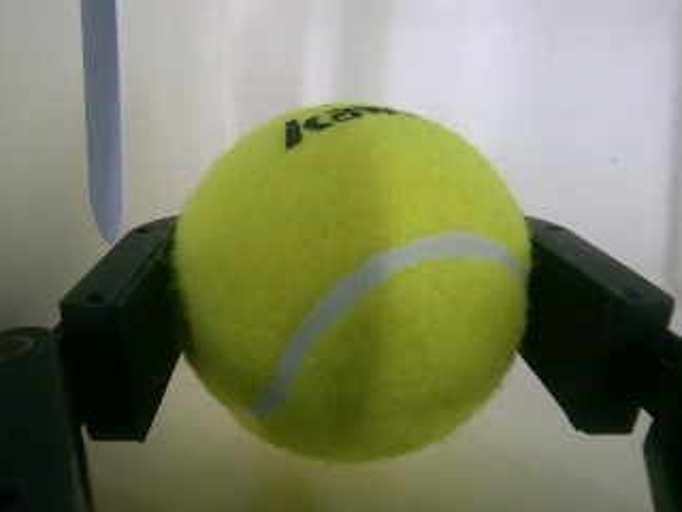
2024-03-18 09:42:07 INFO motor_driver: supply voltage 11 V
Q1. depth check: the spot at pixel (x=327, y=419) beyond the spot at pixel (x=152, y=152)? Yes or no?
A1. No.

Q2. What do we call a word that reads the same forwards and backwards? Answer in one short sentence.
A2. It is called a palindrome.

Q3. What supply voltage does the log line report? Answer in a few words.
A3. It reports 11 V.

Q4. What's the distance from my viewpoint to the yellow tennis ball seen at (x=352, y=280)?
A4. 6.3 cm.

Q5. Please tell me whether the spot at pixel (x=666, y=284) or the spot at pixel (x=371, y=423) is farther from the camera.
A5. The spot at pixel (x=666, y=284).

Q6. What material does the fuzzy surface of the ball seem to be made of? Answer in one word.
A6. Felt

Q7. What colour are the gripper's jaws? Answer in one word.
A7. Black

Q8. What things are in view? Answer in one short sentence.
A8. A tennis ball held between two dark gripper jaws, with a pale rounded strip at the upper left and a whitish background.

Q9. what depth is the spot at pixel (x=62, y=156) at
A9. 8.5 cm.

